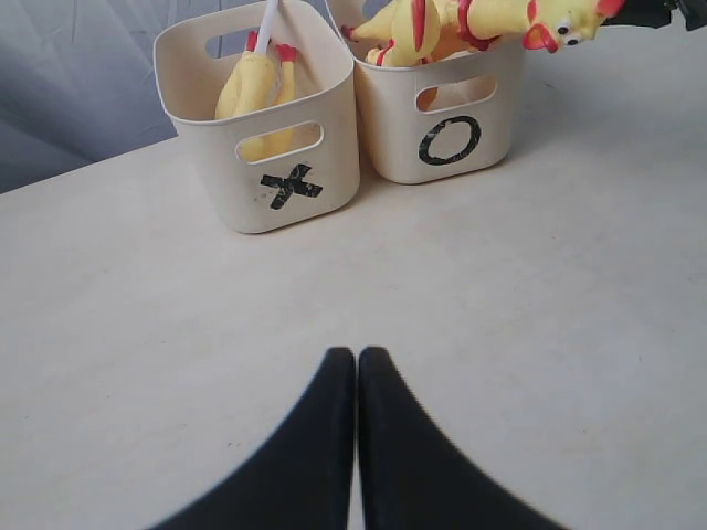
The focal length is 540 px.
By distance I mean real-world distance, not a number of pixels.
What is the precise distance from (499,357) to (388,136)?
0.24 meters

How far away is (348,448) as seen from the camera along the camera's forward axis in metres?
0.09

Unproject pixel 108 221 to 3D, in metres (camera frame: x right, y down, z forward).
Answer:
(-0.270, -0.021, 0.607)

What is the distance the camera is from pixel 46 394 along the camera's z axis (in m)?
0.45

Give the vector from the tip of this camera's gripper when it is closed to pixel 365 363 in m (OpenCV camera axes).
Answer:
(0.001, -0.007, -0.011)

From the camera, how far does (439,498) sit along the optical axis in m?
0.07

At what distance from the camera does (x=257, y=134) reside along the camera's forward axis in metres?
0.47

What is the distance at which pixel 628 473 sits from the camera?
35.6 cm

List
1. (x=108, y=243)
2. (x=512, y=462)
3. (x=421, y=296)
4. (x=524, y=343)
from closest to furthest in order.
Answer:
(x=512, y=462)
(x=524, y=343)
(x=421, y=296)
(x=108, y=243)

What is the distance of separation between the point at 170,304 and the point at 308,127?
22.3 cm

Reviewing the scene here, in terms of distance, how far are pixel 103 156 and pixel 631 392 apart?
2.770 feet

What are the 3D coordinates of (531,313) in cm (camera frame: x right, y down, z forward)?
(15.0, 6.1, 45.4)

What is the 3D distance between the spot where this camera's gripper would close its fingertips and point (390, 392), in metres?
0.03

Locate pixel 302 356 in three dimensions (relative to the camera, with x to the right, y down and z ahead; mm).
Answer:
(-41, 96, 450)

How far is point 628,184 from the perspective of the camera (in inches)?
21.76

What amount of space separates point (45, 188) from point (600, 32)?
780 mm

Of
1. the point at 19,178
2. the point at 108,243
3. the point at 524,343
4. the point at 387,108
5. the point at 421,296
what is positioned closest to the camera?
the point at 524,343

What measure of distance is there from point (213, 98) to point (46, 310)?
0.30 metres

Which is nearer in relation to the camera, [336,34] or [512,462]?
[512,462]

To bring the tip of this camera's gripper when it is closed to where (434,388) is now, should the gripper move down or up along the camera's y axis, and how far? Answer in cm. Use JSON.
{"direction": "down", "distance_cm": 8.1}

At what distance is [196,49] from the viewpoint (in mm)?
632

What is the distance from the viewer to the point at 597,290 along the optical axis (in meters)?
0.46

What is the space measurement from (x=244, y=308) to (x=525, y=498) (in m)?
0.27

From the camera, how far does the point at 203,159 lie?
0.49 meters

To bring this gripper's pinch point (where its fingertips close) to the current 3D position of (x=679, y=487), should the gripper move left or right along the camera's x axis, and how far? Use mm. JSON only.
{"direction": "right", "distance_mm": 205}

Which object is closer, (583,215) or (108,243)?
(583,215)

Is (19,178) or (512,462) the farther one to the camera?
(19,178)
